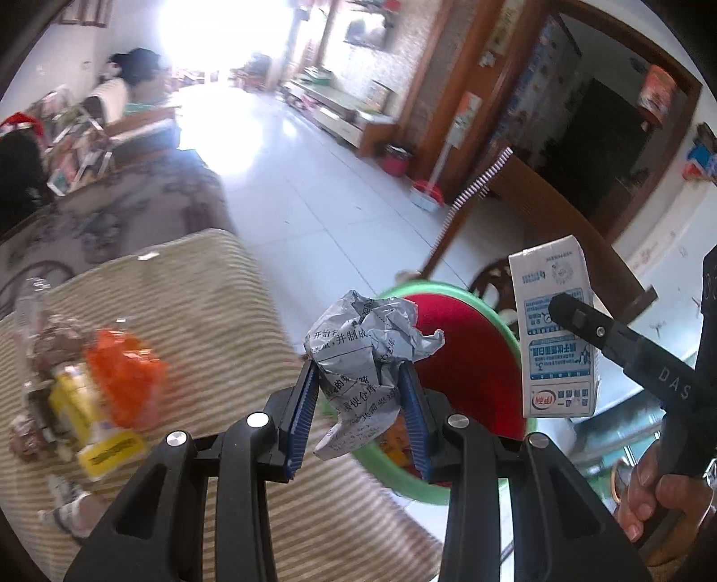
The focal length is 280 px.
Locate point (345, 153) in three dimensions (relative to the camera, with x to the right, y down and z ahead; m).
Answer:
(-0.121, -1.364, 2.268)

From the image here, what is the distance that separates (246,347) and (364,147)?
241.3 cm

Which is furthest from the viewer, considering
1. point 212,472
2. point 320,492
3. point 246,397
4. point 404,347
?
point 246,397

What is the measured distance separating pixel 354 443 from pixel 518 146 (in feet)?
9.54

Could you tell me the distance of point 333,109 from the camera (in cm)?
229.5

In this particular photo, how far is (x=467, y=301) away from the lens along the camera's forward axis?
325 mm

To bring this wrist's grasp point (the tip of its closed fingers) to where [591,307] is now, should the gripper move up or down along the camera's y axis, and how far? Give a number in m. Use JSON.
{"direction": "up", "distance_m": 0.032}

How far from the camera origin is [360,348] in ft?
0.35

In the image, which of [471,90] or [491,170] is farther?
[471,90]

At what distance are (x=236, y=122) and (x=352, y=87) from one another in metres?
1.35

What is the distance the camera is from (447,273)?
1591mm

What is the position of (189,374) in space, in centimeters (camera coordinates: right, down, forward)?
(-17.3, 7.4, 23.7)

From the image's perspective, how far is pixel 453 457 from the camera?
0.213 feet

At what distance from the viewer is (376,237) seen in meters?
1.62

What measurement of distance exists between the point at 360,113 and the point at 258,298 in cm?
246.0

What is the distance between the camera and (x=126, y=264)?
0.931 feet

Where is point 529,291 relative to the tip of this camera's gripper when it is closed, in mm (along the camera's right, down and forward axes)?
(112, -42, 24)

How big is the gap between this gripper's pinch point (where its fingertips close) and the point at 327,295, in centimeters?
115.9

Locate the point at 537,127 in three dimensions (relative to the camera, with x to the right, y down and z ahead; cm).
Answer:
(179.2, -174.7, 191.0)

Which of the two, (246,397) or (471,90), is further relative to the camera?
(471,90)

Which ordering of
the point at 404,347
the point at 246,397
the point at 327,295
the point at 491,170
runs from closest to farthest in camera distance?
the point at 404,347, the point at 246,397, the point at 491,170, the point at 327,295

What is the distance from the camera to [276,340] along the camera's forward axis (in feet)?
0.96

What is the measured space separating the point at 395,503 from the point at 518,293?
226mm

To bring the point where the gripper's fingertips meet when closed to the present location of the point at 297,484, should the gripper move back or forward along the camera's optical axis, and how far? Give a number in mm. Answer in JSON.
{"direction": "forward", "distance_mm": 74}

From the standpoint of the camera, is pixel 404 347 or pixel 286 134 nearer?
pixel 404 347

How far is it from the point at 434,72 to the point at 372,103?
2.746 feet

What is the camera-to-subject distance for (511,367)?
1.015 feet
